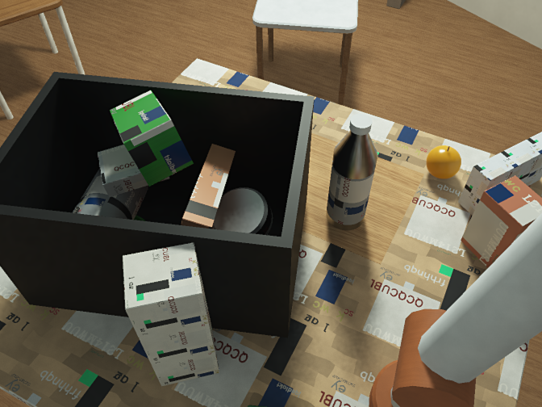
Measured from the camera, the box at (502, 219) is 71 cm away.
Measured from the camera, the bottle at (352, 175) is 73 cm away.
Measured from the camera, pixel (263, 102) is 71 cm away.
Measured from the camera, pixel (185, 378) is 67 cm away.
Measured from the camera, pixel (154, 304) is 51 cm away.
Measured from the camera, pixel (122, 227) is 56 cm away.
Comparing how far pixel (539, 367) and pixel (5, 195) are from the camera, the farther is pixel (539, 367).
